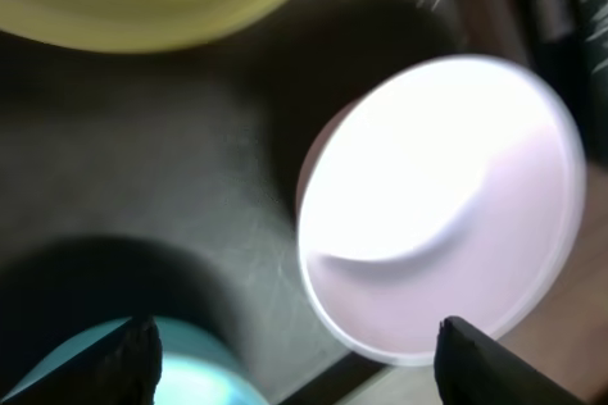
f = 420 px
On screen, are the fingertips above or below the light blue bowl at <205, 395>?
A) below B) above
B) above
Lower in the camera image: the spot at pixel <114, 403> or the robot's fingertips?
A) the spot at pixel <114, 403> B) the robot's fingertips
A) the spot at pixel <114, 403>
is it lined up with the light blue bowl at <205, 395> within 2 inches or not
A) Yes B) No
B) No
